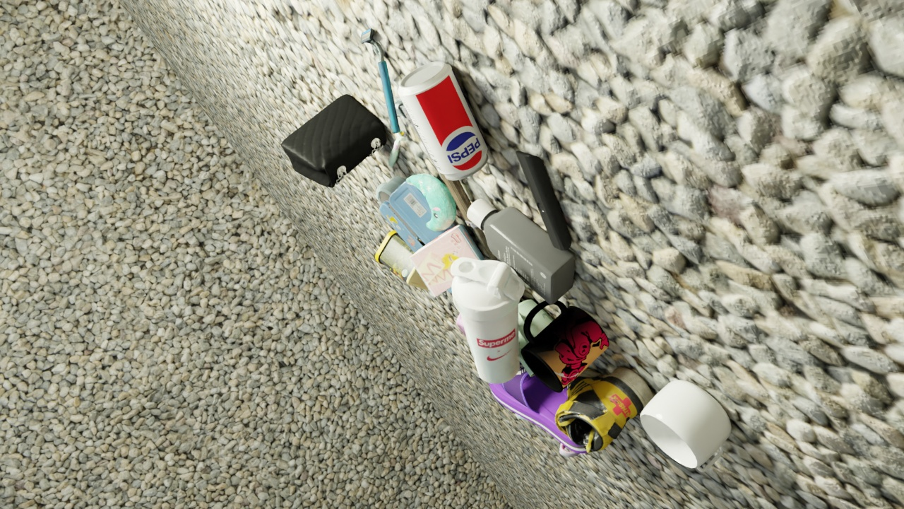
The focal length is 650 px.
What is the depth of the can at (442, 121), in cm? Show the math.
Edge pixels: (419, 67), (467, 176)
Real size parallel to the image plane ≈ 14.6 cm
Apparent size = √((467 − 419)² + (176 − 67)²) = 119 px
Depth = focal length × real size / apparent size = 650 × 14.6 / 119 = 79.7 cm
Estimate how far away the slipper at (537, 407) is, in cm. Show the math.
Edge pixels: (500, 383), (585, 453)
Real size parallel to the image plane ≈ 19.9 cm
Apparent size = √((585 − 500)² + (453 − 383)²) = 110 px
Depth = focal length × real size / apparent size = 650 × 19.9 / 110 = 117.6 cm
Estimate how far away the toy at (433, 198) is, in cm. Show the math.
Edge pixels: (418, 173), (443, 231)
Real size parallel to the image plane ≈ 10.3 cm
Apparent size = √((443 − 418)² + (231 − 173)²) = 63 px
Depth = focal length × real size / apparent size = 650 × 10.3 / 63 = 106.3 cm
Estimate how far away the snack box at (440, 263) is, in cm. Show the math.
Edge pixels: (420, 278), (473, 242)
Real size parallel to the image plane ≈ 10.4 cm
Apparent size = √((473 − 420)² + (278 − 242)²) = 64 px
Depth = focal length × real size / apparent size = 650 × 10.4 / 64 = 105.6 cm
